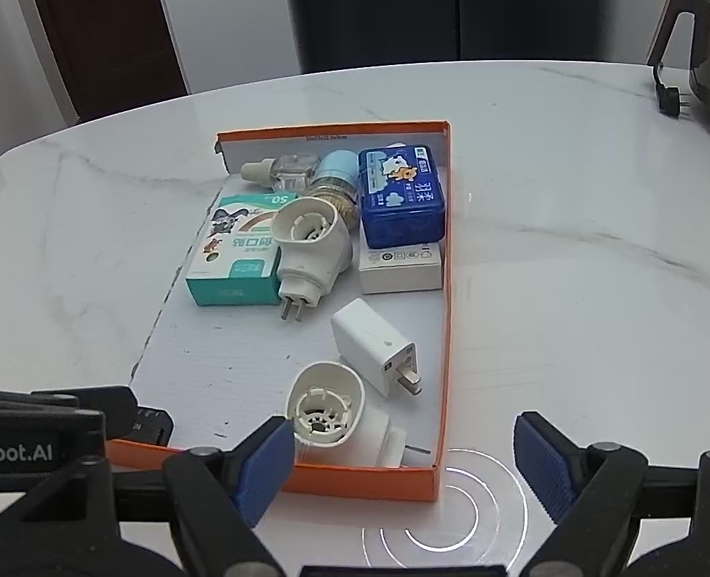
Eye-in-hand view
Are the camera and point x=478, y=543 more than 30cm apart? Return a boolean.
False

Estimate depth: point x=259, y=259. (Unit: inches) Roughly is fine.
~15in.

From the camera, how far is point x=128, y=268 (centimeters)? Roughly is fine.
~45cm.

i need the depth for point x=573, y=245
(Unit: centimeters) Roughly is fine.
~39cm.

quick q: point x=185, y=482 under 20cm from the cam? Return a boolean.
True

